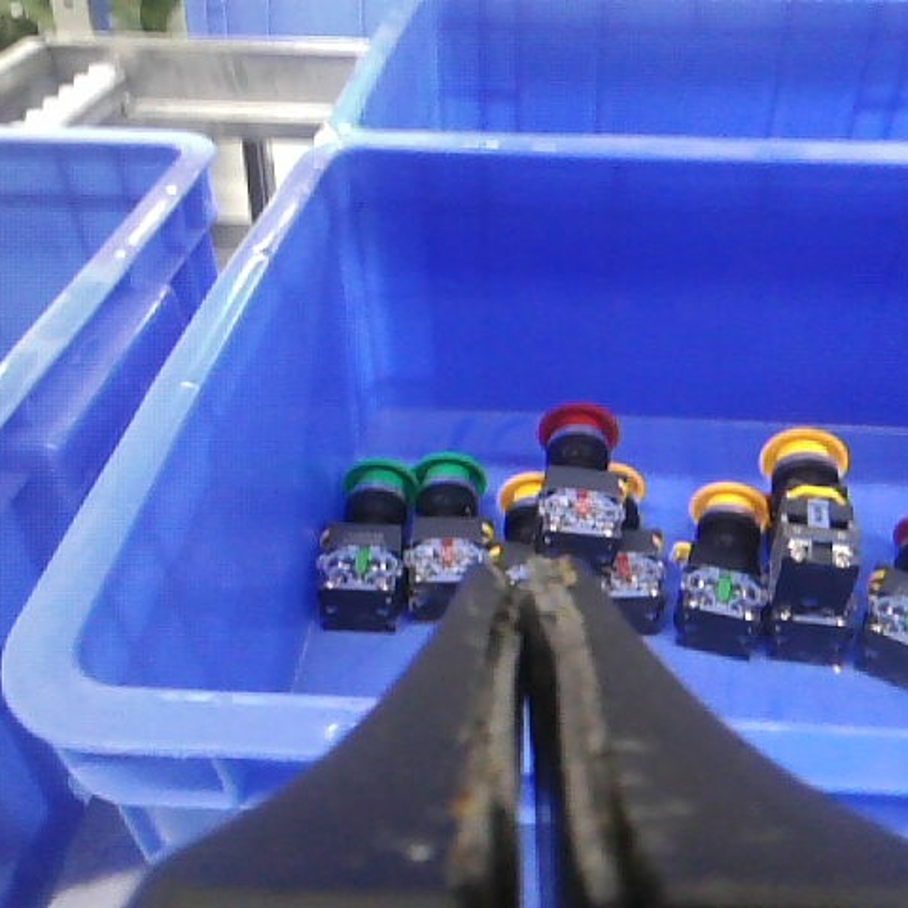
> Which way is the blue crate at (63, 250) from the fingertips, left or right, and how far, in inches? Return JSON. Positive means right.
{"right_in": -8.6}
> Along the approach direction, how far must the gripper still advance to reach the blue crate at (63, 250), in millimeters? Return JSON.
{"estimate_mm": 367}
